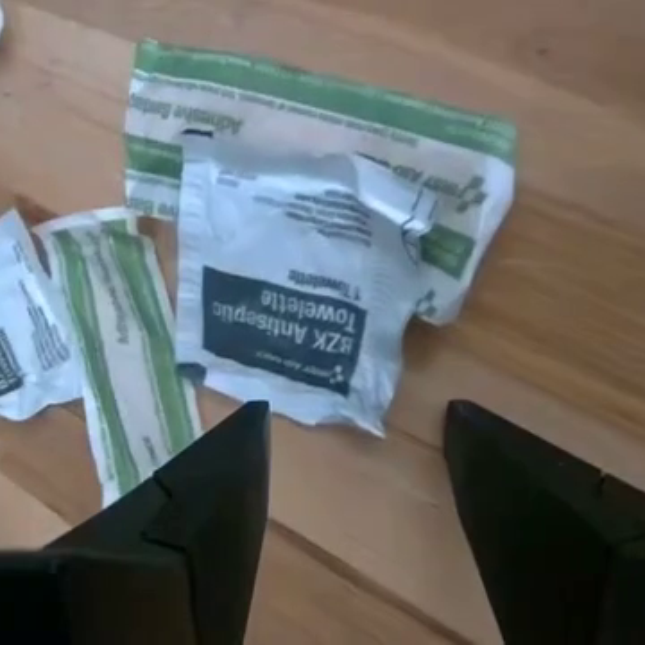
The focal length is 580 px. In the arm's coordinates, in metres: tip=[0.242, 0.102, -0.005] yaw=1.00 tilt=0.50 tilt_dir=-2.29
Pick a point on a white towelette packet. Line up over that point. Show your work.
White towelette packet: pixel (298, 309)
Spot straight below the gripper: (382, 407)
Offset right in the image ≈ -0.018 m
Offset up in the image ≈ 0.018 m
Image right, in the arm's axes = (cos(yaw), sin(yaw)) = (cos(1.00), sin(1.00)) = (0.540, 0.841)
Image up, in the arm's axes = (-sin(yaw), cos(yaw)) = (-0.841, 0.540)
Move = offset right × image right + offset up × image up = -0.018 × (0.540, 0.841) + 0.018 × (-0.841, 0.540) = (-0.025, -0.005) m
Goal = tip + move = (0.242, 0.102) + (-0.025, -0.005) = (0.217, 0.097) m
Distance to move = √((-0.025)² + (-0.005)²) = 0.025 m
Lined up already (within 0.02 m)? 0.025 ≥ 0.02, so no
